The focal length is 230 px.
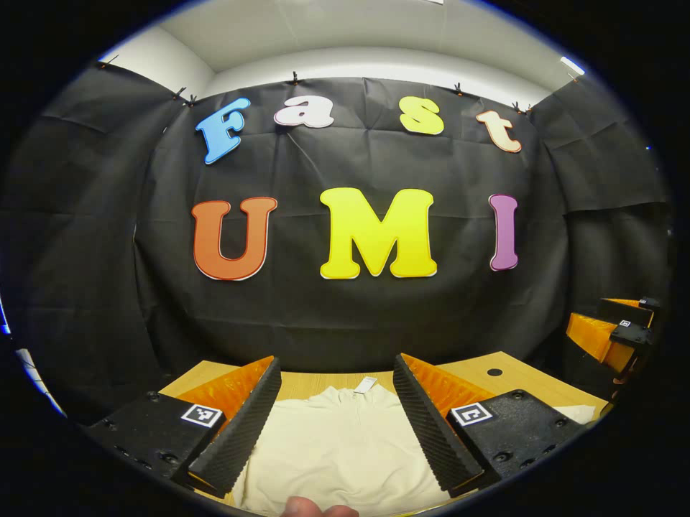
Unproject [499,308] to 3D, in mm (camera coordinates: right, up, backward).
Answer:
(525, -189, -636)

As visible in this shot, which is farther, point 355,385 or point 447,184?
point 447,184

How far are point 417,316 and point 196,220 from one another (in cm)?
79.8

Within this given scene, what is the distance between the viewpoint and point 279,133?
26.66 inches

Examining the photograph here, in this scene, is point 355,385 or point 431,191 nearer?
point 355,385

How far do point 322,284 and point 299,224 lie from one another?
0.21m

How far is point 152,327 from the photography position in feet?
1.93

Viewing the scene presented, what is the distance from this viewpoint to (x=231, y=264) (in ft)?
2.14

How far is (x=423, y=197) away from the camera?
0.66 meters

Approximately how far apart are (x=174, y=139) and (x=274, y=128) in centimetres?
45.7

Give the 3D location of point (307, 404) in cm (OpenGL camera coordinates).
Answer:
(-8.5, -38.4, -42.7)

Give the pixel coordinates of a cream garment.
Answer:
(336, 452)

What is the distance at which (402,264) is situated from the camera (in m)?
0.64

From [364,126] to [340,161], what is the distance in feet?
0.66

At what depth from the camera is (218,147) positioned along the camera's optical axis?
668 mm

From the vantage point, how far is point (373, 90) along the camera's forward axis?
2.288 ft

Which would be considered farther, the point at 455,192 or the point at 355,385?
the point at 455,192

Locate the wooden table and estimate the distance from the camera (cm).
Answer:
(465, 370), 55.4 cm

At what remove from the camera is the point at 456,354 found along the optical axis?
63.8 cm
